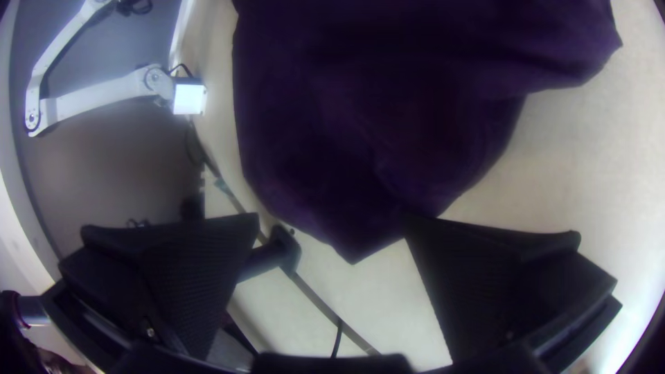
How much greater is the camera distance to point (x=251, y=192) than to point (x=370, y=305)?
(a) 5.1 centimetres
(b) 22.6 centimetres
(c) 10.7 centimetres
Answer:
c
In this picture, how far from the camera is point (x=404, y=280)?
(a) 15.0 centimetres
(b) 3.6 centimetres
(c) 7.4 centimetres
Answer:
a
Check whether the distance from the camera to point (x=219, y=77) exceeds 80 centimetres.
(a) Yes
(b) No
Answer:
b
If you measured straight from point (x=251, y=192) to point (x=370, y=305) with a ruler, what would you get?
(a) 29.5 centimetres
(b) 18.9 centimetres
Answer:
b
